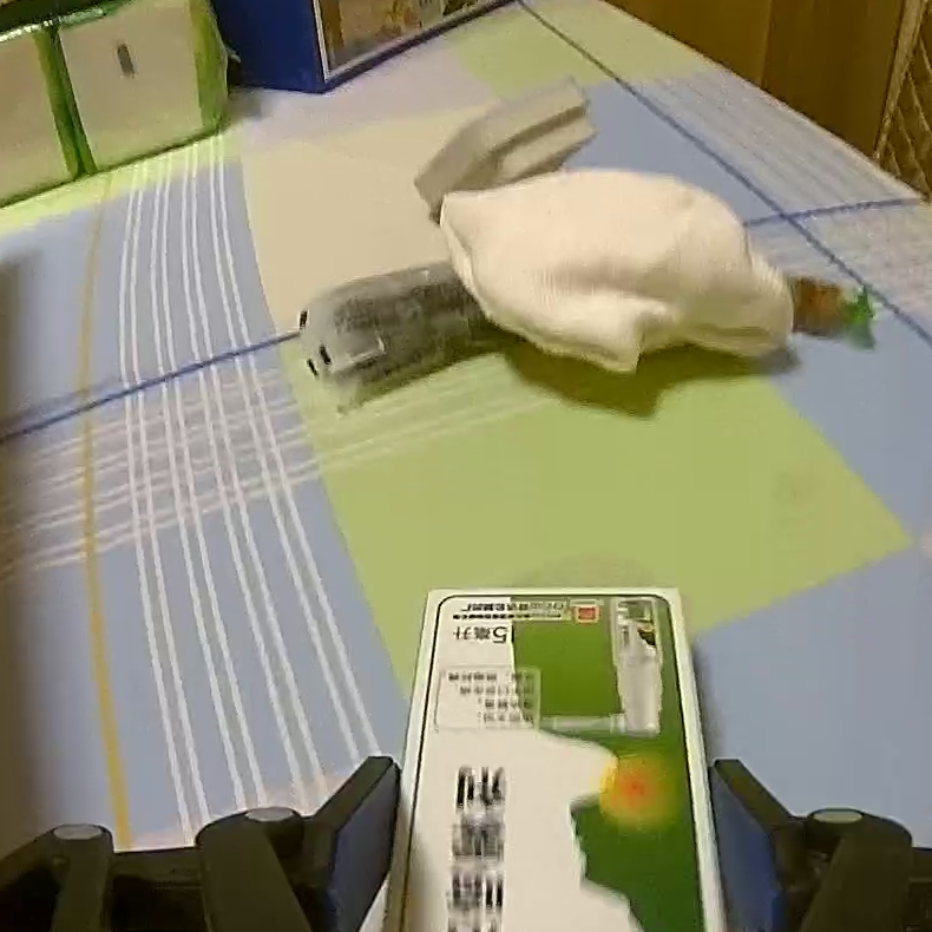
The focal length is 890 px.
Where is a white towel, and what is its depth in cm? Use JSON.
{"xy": [603, 268], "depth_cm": 25.2}
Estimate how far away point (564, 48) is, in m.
0.503
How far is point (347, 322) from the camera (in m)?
0.280
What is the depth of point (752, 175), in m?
0.387
